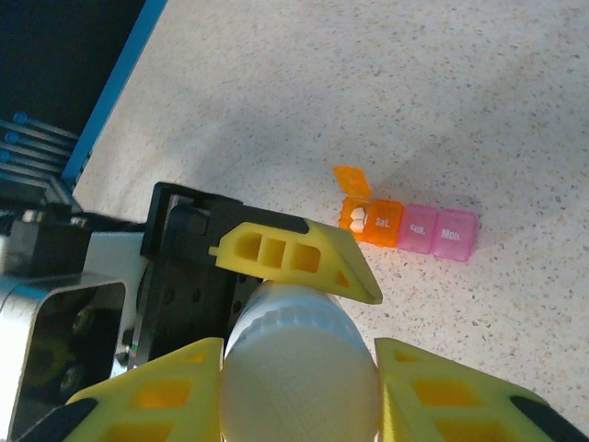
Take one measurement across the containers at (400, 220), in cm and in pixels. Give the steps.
Actual size ≈ 11.7 cm
Edges: (344, 199), (473, 249)
Apparent size = √((473 - 344)² + (249 - 199)²) = 138 px
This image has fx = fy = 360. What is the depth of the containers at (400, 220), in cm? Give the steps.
Distance from the camera = focal length · actual size / apparent size = 360 · 11.7 / 138 = 30.5 cm
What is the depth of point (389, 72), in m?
0.356
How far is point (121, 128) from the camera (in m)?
0.587
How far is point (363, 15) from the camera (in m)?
0.382
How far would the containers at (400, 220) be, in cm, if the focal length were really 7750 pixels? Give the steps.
Distance from the camera = focal length · actual size / apparent size = 7750 · 11.7 / 138 = 657.1 cm
